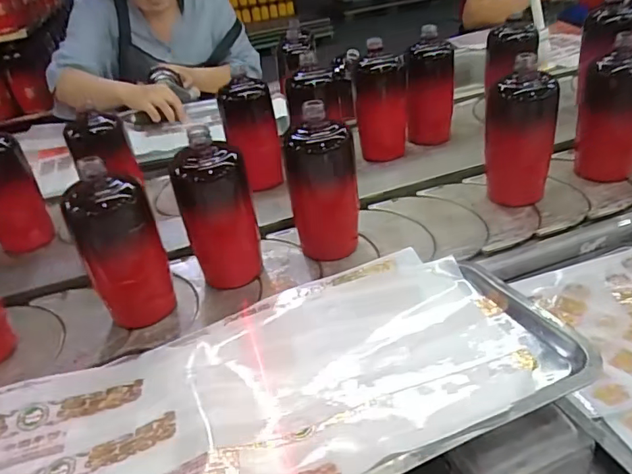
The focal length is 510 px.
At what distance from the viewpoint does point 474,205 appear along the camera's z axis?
2.355 ft

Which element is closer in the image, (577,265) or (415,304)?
(415,304)

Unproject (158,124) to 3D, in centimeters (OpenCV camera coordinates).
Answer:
(-31.7, -22.6, 103.0)

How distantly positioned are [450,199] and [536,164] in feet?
0.403

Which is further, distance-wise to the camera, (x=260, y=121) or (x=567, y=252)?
(x=260, y=121)

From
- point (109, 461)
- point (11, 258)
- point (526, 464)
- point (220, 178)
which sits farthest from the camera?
point (11, 258)

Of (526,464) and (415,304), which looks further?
(415,304)

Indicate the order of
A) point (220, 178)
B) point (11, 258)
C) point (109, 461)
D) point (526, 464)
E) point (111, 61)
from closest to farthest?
point (526, 464) < point (109, 461) < point (220, 178) < point (11, 258) < point (111, 61)

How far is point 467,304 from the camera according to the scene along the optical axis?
0.502 m

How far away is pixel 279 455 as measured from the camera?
37.8cm

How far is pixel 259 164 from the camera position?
0.806m

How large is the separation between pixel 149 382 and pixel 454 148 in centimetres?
62.2

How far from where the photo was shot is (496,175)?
2.282 feet

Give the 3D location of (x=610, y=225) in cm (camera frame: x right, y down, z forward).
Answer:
(36.2, -1.4, 62.8)

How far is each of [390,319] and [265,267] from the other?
20.3 centimetres

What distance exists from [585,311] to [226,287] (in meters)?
0.400

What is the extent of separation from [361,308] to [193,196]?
213 mm

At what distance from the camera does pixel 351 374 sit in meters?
0.443

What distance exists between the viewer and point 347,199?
0.609 m

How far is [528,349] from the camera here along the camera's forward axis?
44.5 cm

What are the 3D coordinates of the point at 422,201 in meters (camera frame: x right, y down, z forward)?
(0.153, -0.052, 0.736)

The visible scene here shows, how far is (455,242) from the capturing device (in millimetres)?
644

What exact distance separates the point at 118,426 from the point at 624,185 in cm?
69.9
